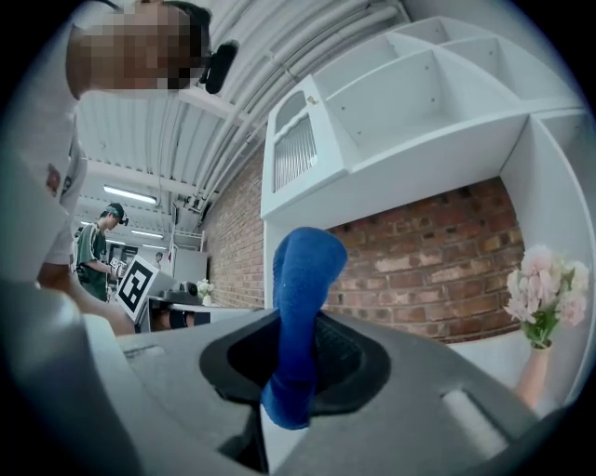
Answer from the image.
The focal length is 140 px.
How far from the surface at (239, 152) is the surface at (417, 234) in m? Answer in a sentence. Going straight from the surface at (417, 234) to the surface at (239, 152) covers 1.849 m.
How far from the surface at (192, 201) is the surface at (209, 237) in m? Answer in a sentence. Going straight from the surface at (209, 237) to the surface at (192, 201) covers 0.810 m.
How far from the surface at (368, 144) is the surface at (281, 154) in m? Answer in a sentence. Going straight from the surface at (281, 154) to the surface at (368, 144) covers 0.349 m.
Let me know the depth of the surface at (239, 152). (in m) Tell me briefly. The surface at (239, 152) is at a depth of 1.461 m.
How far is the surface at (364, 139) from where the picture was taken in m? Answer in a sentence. The z-distance from the camera to the surface at (364, 139) is 0.471 m.
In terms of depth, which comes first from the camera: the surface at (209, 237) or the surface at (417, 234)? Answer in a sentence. In the depth comparison of the surface at (209, 237) and the surface at (417, 234), the closer one is the surface at (417, 234).
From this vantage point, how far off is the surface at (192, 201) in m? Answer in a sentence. From the look of it, the surface at (192, 201) is 2.292 m from the camera.
